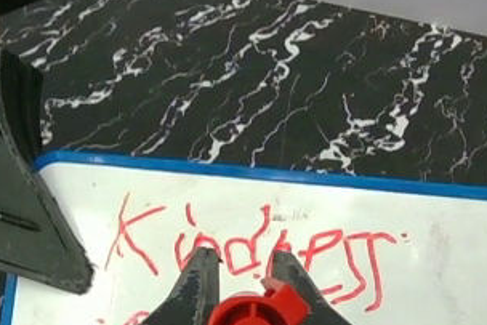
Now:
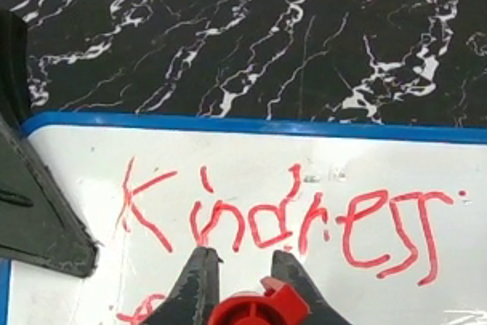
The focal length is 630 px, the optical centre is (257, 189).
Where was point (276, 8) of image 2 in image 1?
[265, 65]
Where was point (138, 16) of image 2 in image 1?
[138, 67]
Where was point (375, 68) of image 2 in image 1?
[351, 123]
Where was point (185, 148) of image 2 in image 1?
[173, 187]
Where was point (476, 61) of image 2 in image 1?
[443, 122]
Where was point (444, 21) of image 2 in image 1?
[416, 84]
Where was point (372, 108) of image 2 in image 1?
[346, 160]
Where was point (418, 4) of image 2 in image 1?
[394, 67]
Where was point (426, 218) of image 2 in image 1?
[374, 255]
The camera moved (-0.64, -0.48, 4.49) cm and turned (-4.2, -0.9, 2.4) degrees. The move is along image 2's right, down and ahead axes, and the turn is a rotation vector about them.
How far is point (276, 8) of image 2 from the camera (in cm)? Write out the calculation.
In image 1: (265, 65)
Lens distortion: small
With the camera's turn undone = (265, 65) rotated by (4.2, 0.9, -2.4) degrees = (269, 16)
Shift in y = 16 - 8 = 8 px, too small to triangulate
Estimated depth ≈ 57.8 cm
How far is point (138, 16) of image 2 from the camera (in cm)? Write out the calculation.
In image 1: (138, 67)
Lens distortion: small
With the camera's turn undone = (138, 67) rotated by (4.2, 0.9, -2.4) degrees = (140, 24)
Shift in y = 24 - 16 = 8 px, too small to triangulate
Estimated depth ≈ 59.6 cm
